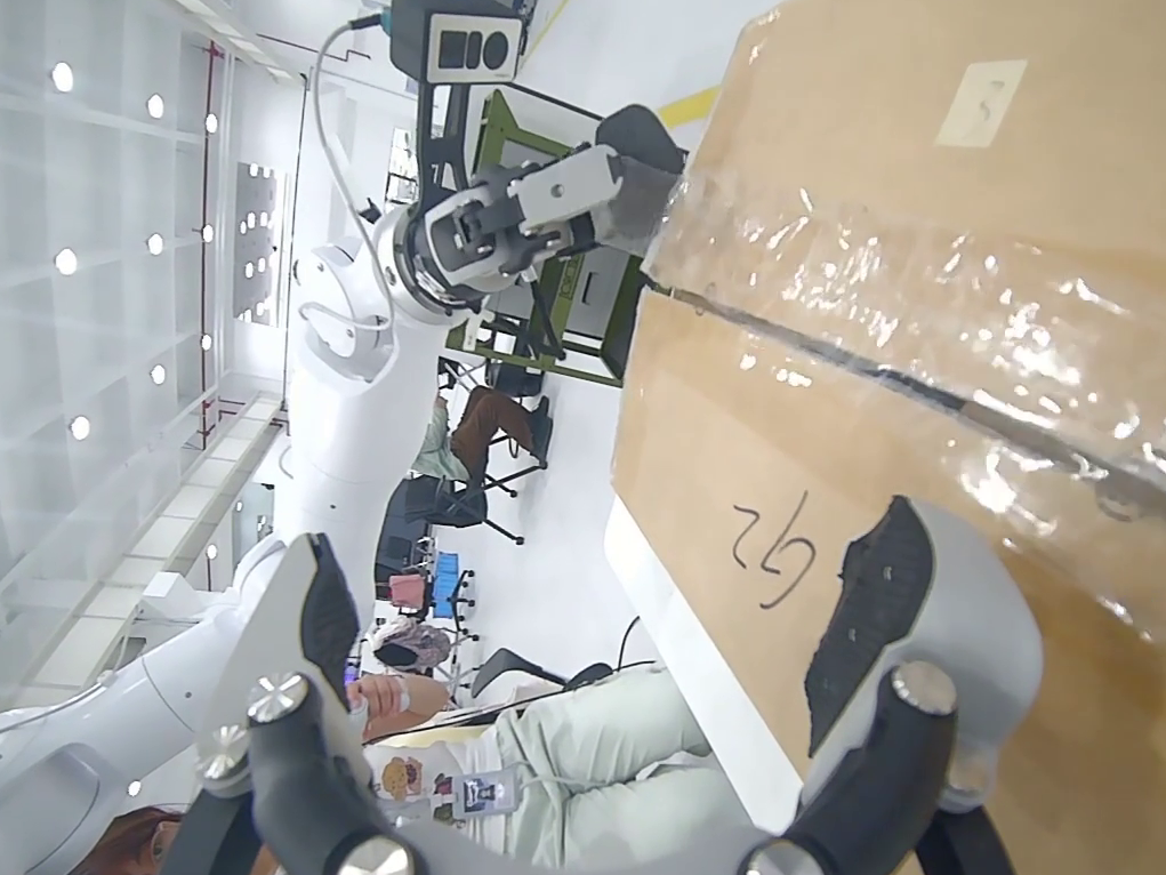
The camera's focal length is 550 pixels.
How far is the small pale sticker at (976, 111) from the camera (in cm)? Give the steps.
Actual span ≈ 2.2 cm
Opposite edges: (961, 147), (999, 60)
Span in pixels = √((999 - 961)² + (147 - 60)²) = 95 px
Depth = focal length · actual span / span in pixels = 550 · 2.2 / 95 = 12.7 cm
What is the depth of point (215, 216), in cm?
577.1
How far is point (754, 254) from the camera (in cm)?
21.0
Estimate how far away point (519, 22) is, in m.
0.276
